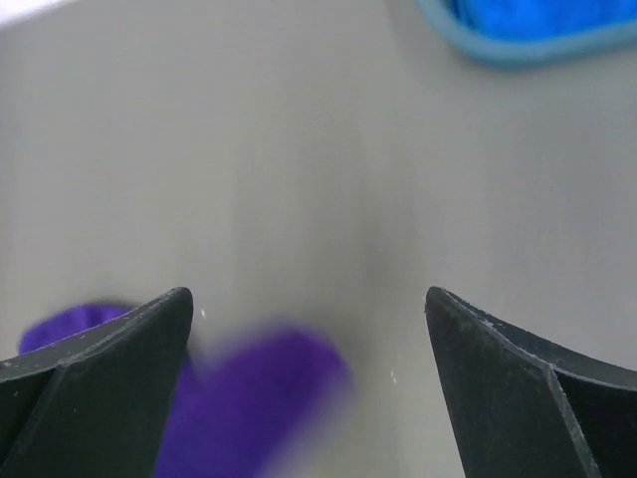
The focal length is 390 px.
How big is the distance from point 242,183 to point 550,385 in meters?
0.333

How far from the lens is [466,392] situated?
111 millimetres

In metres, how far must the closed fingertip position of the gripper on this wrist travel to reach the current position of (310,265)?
0.193

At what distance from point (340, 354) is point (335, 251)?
0.086 meters

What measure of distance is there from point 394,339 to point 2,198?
0.496m

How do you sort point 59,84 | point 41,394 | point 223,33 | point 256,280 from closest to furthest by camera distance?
1. point 41,394
2. point 256,280
3. point 223,33
4. point 59,84

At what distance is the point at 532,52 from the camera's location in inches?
10.74

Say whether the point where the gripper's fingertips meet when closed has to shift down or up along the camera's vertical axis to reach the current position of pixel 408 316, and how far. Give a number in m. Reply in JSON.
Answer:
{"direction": "down", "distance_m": 0.039}

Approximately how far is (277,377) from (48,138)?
399 mm

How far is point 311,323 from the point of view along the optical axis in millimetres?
335

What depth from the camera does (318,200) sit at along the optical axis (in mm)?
347

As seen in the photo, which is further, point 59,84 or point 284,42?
point 59,84

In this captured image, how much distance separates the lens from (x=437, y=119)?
323mm

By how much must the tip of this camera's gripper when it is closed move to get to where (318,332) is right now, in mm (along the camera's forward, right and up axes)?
(183, 3, -56)

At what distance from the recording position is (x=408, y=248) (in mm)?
317

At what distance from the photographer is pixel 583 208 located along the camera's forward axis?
0.282 metres

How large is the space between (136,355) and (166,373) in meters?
0.024

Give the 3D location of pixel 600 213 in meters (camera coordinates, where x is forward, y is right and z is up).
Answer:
(0.279, 0.204, 0.021)

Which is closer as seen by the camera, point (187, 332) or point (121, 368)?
point (121, 368)

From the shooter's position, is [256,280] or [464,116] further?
[256,280]

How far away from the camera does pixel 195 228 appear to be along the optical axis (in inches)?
15.06

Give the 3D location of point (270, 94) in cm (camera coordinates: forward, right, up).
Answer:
(37.6, -4.7, 14.3)

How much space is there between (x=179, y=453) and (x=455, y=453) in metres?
0.224

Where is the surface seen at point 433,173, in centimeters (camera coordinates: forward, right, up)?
(31.9, 9.4, 5.6)

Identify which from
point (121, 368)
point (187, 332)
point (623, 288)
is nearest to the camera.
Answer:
point (121, 368)

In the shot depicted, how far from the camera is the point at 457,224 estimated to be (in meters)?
0.308

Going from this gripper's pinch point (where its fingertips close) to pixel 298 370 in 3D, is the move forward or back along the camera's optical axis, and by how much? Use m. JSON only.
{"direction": "forward", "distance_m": 0.171}
